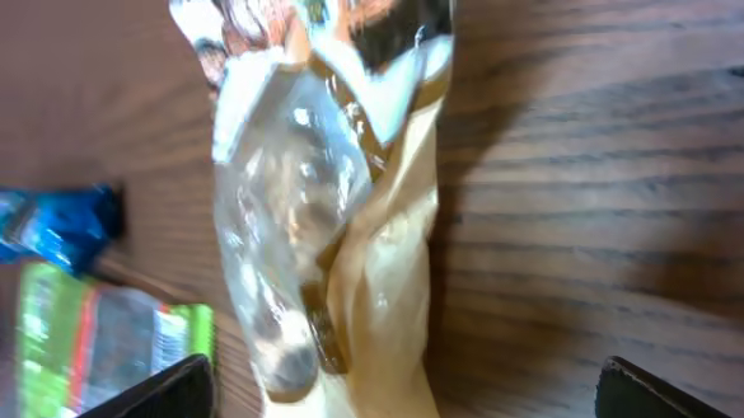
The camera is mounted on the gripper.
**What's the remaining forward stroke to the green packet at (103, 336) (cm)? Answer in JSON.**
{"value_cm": 13.2}

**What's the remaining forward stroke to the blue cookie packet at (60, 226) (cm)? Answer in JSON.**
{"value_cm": 15.0}

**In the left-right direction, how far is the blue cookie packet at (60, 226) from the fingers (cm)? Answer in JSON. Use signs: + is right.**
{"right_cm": -20.7}

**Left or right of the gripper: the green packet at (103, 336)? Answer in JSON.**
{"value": "left"}

